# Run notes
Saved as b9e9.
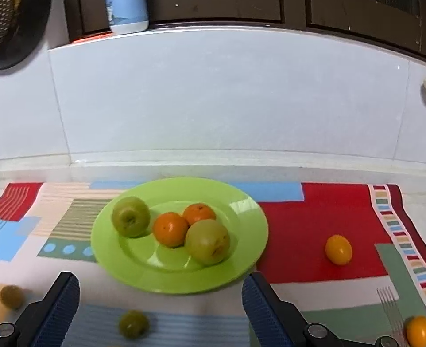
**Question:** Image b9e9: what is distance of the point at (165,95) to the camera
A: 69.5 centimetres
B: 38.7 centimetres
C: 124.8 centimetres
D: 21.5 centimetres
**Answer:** B

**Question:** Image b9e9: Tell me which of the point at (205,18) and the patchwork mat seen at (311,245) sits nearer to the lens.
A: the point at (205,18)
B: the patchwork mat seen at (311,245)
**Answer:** B

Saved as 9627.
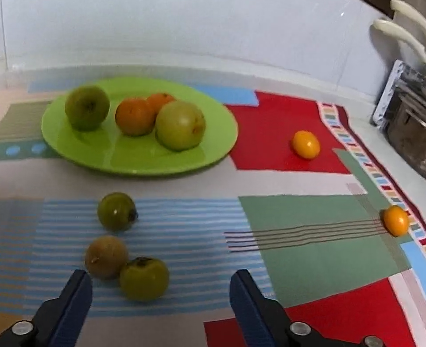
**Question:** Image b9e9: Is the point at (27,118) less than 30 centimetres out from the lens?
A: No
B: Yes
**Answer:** A

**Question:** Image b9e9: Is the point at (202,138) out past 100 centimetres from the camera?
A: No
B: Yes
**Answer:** A

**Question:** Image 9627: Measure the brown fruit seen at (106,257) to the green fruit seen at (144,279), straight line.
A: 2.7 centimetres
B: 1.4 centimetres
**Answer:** A

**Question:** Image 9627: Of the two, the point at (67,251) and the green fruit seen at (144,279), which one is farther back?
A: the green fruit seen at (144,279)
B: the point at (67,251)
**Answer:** B

